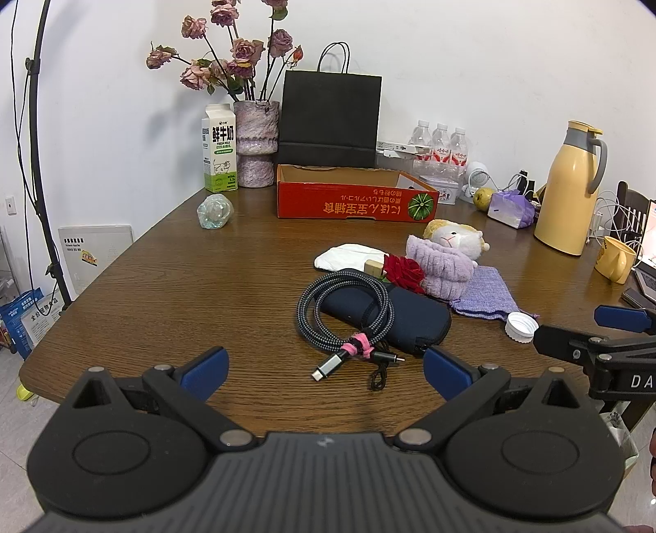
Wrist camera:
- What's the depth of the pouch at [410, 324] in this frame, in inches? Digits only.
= 10.7
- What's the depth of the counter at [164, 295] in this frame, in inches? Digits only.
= 12.8
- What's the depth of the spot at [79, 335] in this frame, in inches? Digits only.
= 9.6
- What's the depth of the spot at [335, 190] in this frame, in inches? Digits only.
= 21.9
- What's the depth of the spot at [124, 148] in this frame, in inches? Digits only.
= 31.7
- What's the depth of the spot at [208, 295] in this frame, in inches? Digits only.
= 13.2
